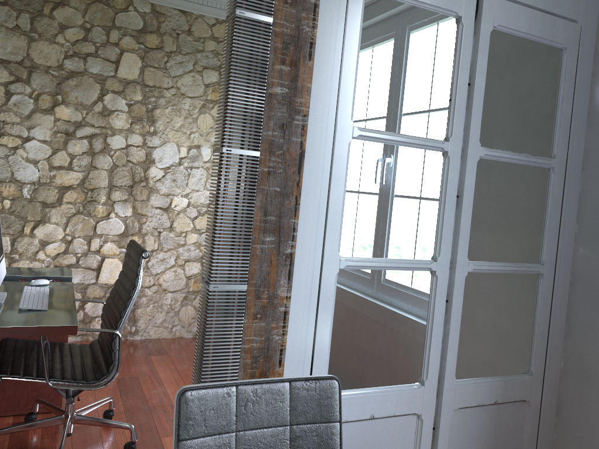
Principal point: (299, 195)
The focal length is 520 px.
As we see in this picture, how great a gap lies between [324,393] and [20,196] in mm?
3422

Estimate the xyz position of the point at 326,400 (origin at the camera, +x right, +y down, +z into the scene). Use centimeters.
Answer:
(7, 52, 132)

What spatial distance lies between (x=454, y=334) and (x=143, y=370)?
2524 mm

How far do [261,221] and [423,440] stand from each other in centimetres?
104

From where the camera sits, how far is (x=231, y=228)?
1.51 m

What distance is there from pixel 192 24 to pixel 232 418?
3798 mm

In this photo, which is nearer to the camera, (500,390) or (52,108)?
(500,390)

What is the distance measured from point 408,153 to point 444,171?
0.56ft

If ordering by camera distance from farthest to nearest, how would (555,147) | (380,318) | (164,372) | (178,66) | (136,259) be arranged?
(178,66) → (164,372) → (136,259) → (555,147) → (380,318)

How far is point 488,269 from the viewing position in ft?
6.48

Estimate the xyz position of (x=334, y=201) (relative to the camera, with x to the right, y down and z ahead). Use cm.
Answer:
(11, 2, 167)

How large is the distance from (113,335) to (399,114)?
165 cm

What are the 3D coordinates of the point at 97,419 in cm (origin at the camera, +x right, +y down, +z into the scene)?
(-100, 111, 257)

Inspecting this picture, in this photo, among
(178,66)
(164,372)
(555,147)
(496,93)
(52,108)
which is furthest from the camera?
(178,66)

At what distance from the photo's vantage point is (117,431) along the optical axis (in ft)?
9.12

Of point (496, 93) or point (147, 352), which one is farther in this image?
point (147, 352)

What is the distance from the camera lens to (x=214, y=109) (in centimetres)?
449

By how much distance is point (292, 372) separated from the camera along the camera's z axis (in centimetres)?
164

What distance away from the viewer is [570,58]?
6.86 ft

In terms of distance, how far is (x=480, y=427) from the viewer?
6.63 feet

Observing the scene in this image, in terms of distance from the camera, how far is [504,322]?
6.69ft

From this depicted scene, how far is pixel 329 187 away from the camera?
5.44 feet

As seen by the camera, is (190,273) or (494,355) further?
(190,273)
